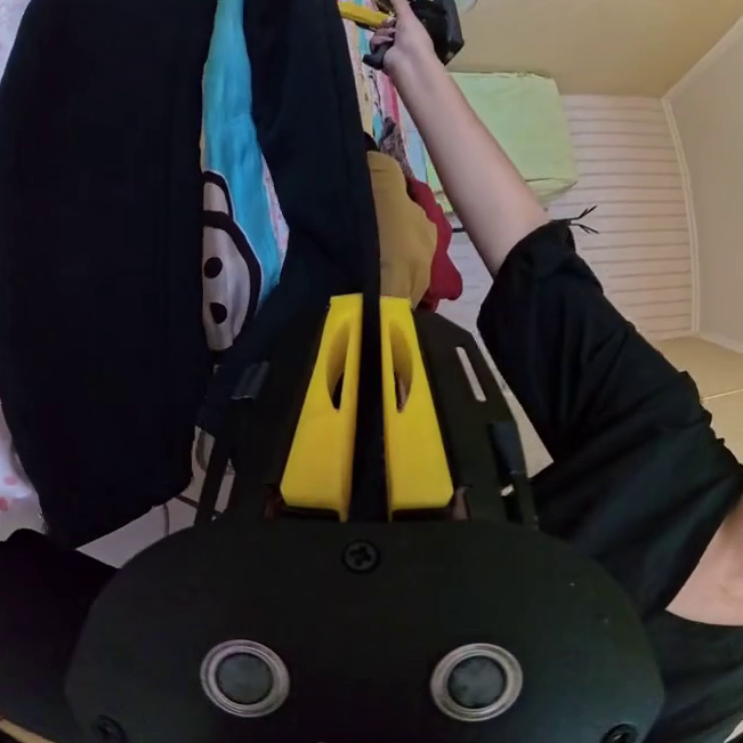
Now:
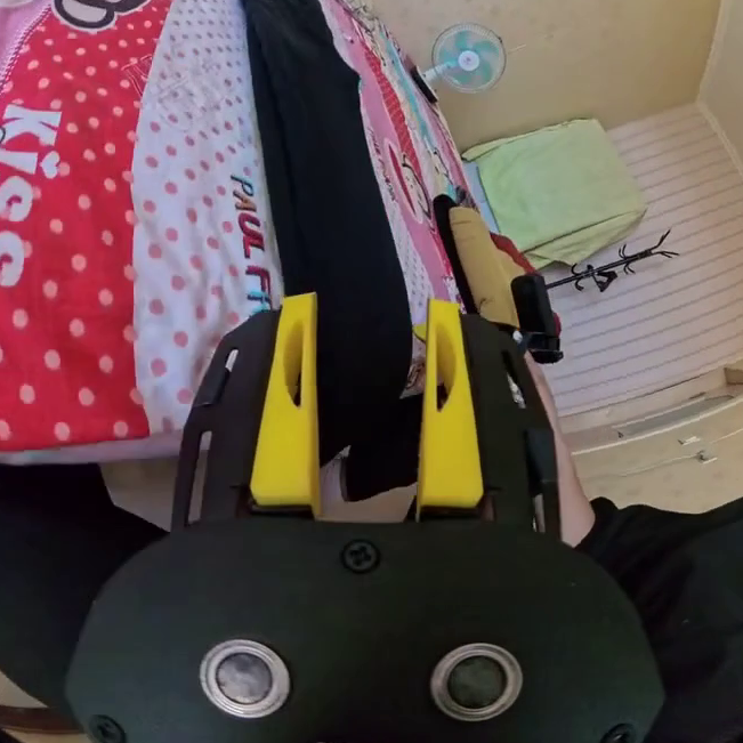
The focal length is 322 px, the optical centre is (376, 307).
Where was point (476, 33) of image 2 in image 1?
out of view
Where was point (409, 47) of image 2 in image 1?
out of view
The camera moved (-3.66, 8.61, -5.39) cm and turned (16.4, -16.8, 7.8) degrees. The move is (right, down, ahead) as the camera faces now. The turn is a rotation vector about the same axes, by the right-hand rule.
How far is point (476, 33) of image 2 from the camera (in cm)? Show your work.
Match in image 1: out of view, so can't triangulate
Depth ≈ 105.4 cm
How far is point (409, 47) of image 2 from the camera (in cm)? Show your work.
Match in image 1: out of view, so can't triangulate
Depth ≈ 129.1 cm
